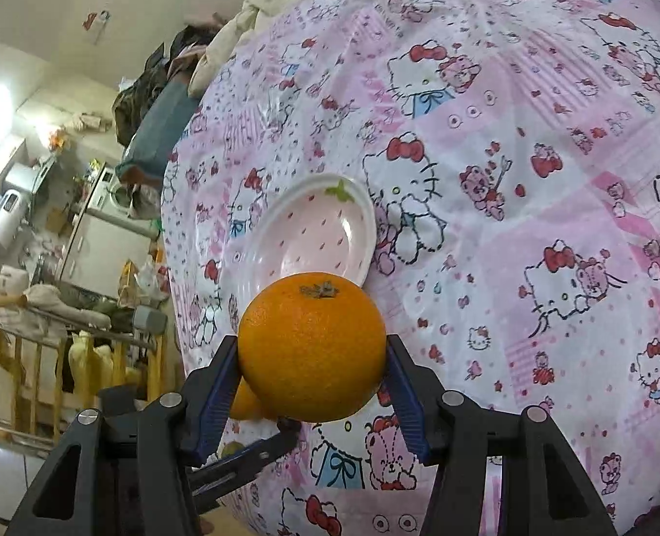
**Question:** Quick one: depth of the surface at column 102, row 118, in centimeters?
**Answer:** 216.4 centimeters

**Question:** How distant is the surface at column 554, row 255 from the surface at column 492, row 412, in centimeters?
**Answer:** 15.1 centimeters

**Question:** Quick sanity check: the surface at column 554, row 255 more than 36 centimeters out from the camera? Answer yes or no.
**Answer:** no

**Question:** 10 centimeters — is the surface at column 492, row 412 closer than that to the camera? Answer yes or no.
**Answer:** yes

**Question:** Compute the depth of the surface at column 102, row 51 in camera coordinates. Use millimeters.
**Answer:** 967 millimeters

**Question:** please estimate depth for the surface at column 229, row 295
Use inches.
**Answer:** 15.6 inches

